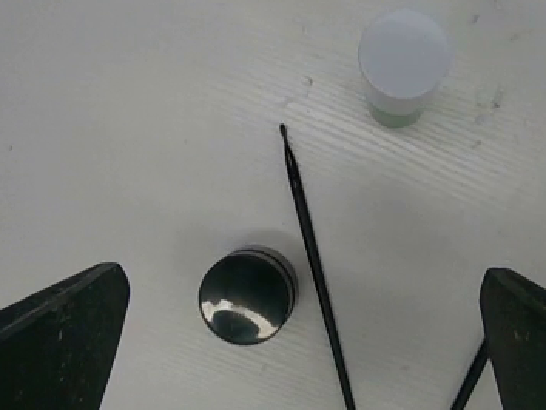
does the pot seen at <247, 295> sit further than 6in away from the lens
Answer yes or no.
yes

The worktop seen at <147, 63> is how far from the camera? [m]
Close to 0.328m.

